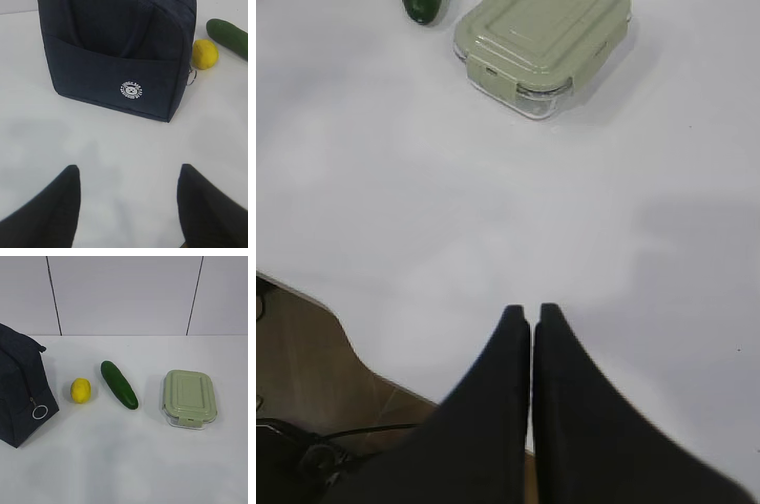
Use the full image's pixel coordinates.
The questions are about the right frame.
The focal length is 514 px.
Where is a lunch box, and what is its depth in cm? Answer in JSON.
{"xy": [543, 44], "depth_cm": 38.2}
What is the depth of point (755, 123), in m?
0.43
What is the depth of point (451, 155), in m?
0.40
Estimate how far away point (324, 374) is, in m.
1.06
